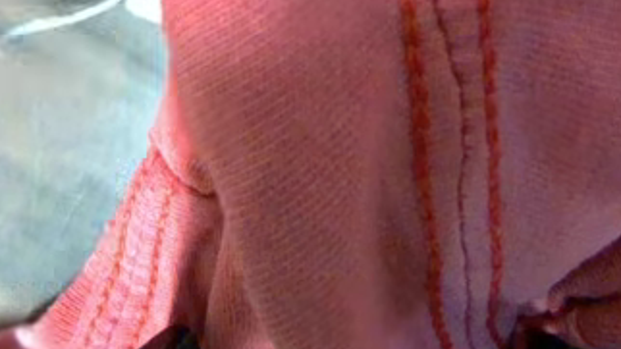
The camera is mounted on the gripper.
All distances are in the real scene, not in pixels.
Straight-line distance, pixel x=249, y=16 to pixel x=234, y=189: 0.8 inches.
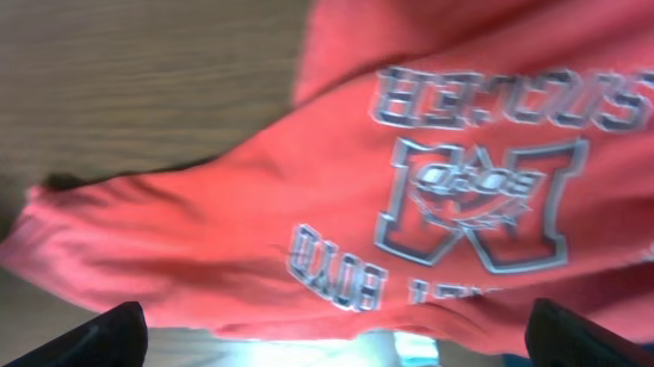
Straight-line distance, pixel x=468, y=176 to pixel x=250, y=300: 8.7 inches.
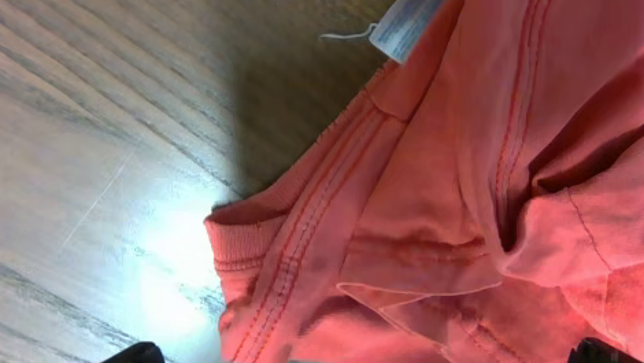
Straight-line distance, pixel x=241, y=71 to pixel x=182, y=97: 0.9 inches.
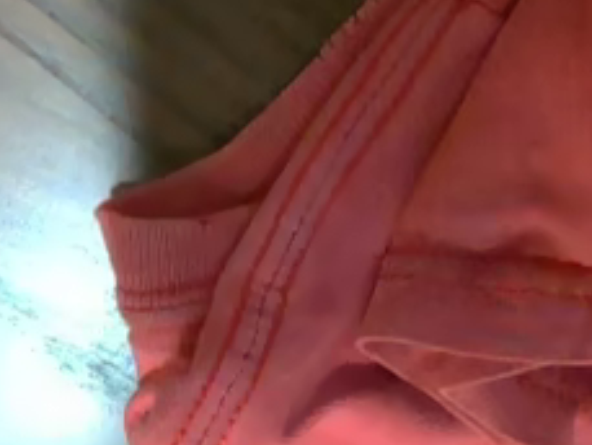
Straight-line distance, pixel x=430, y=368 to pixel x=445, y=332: 0.3 inches.
